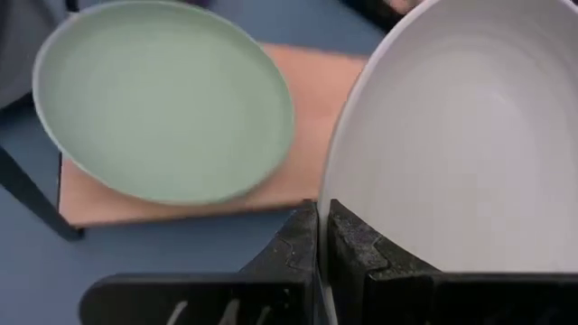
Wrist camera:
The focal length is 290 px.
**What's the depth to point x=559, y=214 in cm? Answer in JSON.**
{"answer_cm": 16.2}

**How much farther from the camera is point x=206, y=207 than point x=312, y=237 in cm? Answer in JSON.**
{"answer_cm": 17.3}

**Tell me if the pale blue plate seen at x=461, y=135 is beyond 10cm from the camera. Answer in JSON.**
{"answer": true}

